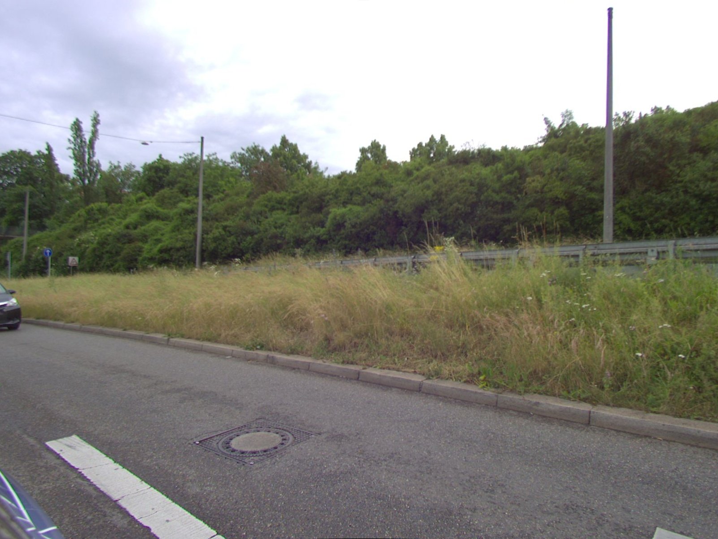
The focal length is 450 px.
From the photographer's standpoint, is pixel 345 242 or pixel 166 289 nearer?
pixel 166 289

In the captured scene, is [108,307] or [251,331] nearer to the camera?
[251,331]

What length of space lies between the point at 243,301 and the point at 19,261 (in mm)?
61839

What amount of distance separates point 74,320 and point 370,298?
1012cm

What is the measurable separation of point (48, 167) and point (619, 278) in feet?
292

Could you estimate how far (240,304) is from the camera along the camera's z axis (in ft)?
31.9

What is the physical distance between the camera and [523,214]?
23196 millimetres

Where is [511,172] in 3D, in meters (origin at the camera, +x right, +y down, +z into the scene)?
(8.61, -5.30, 25.03)

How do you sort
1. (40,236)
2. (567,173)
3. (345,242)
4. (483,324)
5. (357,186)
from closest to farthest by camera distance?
(483,324) < (567,173) < (345,242) < (357,186) < (40,236)

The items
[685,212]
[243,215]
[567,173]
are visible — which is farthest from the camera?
[243,215]

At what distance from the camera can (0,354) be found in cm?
888

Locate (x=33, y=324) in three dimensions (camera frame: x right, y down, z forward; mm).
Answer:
(-10179, 1669, 14179)

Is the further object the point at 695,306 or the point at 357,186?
the point at 357,186

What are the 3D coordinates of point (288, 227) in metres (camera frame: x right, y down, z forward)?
(-5.37, -3.13, 34.42)

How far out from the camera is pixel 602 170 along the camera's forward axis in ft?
72.5

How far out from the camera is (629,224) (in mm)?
19996

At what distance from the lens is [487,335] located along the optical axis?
6324 mm

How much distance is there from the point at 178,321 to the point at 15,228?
8191cm

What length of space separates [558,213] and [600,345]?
714 inches

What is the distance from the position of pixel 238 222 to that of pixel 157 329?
89.1 feet

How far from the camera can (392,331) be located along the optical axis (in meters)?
7.15

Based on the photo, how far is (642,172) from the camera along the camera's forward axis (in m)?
21.6

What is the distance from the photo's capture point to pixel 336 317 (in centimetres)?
810
